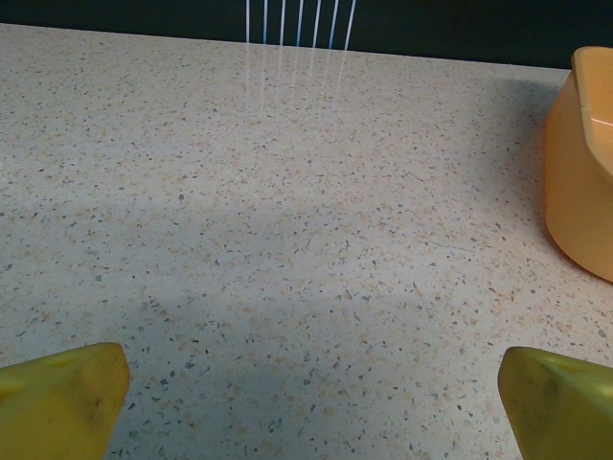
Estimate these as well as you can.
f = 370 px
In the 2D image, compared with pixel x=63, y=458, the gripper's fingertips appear higher.
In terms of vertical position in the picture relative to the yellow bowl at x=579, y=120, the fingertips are further down.
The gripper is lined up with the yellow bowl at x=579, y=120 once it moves 167 mm to the right and 29 mm up.
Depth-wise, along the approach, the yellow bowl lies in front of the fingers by 172 mm.
